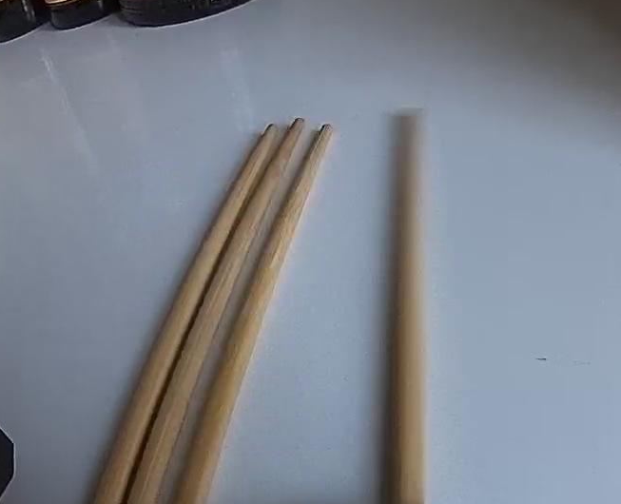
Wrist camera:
Question: i need the depth for the surface at column 270, row 103
Answer: 0.245 metres

Question: i need the depth for the surface at column 287, row 15
Answer: 0.313 metres

Question: i need the depth for the surface at column 176, row 31
Answer: 0.323 metres

Question: i need the depth for the surface at column 128, row 83
Answer: 0.284 metres

Question: i need the depth for the surface at column 620, row 48
Answer: 0.261 metres

Question: i need the depth for the surface at column 72, row 262
Answer: 0.196 metres

